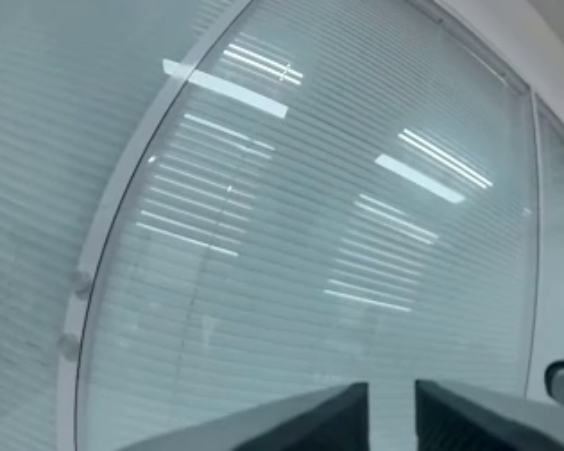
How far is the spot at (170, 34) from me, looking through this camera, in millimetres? 544
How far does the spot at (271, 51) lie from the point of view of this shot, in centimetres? 59.3
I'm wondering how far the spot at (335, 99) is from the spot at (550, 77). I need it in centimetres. 163.5
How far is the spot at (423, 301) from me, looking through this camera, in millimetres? 541
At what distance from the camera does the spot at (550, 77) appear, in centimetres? 101.9
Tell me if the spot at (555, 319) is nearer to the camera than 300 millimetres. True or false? False.
